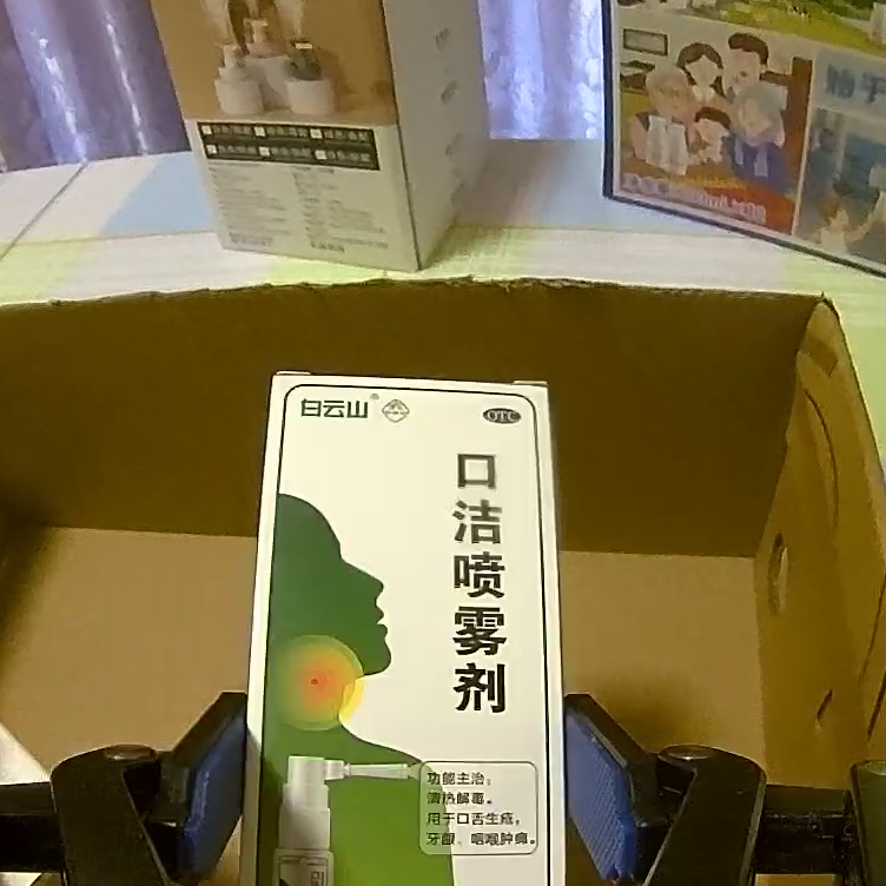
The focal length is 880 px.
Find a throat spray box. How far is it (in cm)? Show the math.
Position in the image: (409, 666)
Endpoints: (249, 663), (561, 674)
Span in pixels = sqrt((561 - 249)**2 + (674 - 663)**2) = 312 px
Actual span ~ 4.5 cm
Depth = focal length * actual span / span in pixels = 880 * 4.5 / 312 = 12.7 cm
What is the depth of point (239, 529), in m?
0.34
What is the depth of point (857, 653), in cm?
17.1
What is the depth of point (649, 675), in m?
0.28
